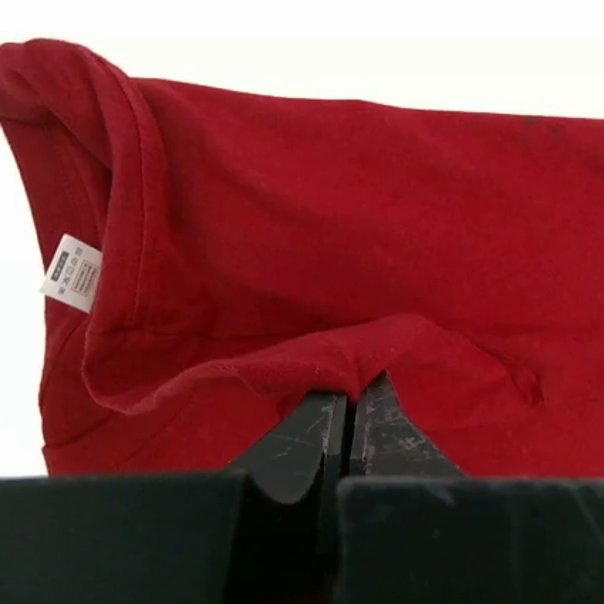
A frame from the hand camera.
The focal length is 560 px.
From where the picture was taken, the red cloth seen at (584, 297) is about 10 inches away.
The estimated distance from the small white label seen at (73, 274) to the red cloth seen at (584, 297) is 9 inches.
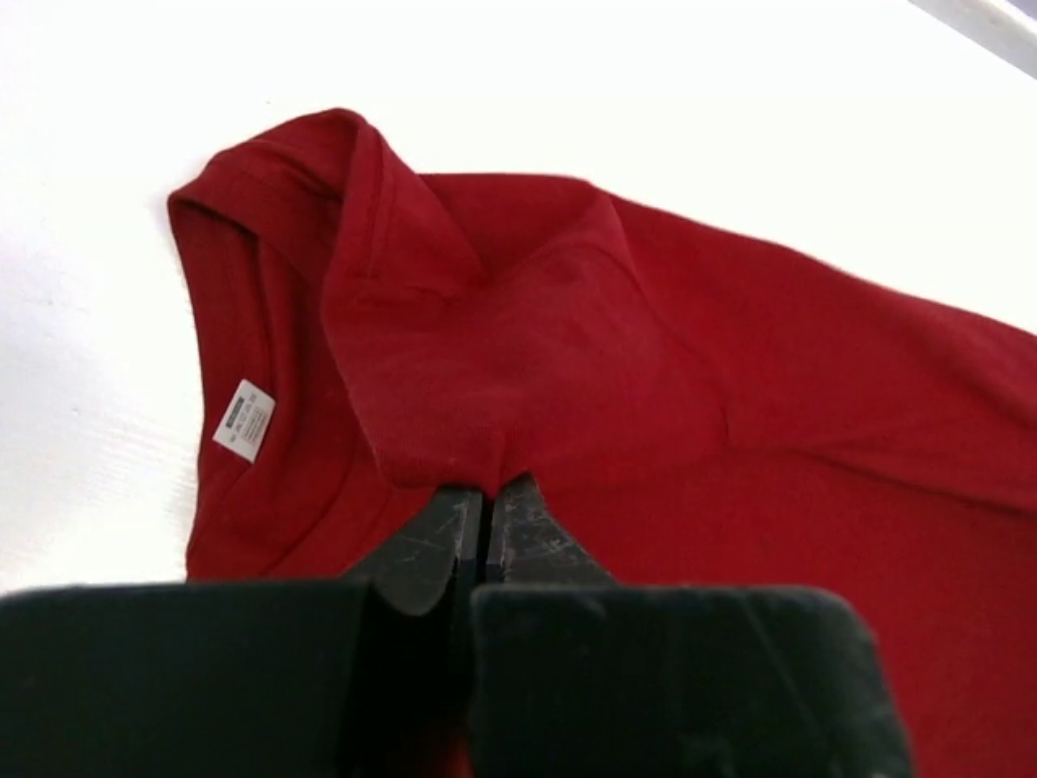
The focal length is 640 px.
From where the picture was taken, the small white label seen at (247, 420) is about 9 inches away.
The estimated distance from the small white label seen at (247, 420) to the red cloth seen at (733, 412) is 8 inches.
